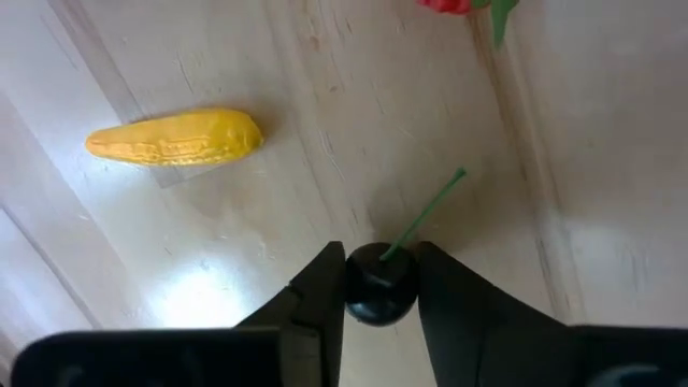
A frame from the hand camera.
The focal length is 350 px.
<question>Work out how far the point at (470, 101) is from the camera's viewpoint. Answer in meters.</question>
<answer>0.098</answer>
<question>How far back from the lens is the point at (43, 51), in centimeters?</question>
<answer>12.3</answer>
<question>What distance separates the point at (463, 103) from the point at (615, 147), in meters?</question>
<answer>0.045</answer>
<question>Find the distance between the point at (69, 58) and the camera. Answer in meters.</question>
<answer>0.121</answer>
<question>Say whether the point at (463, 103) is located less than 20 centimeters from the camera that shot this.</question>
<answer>yes</answer>
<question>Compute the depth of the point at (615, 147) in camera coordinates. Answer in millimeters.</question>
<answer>98</answer>
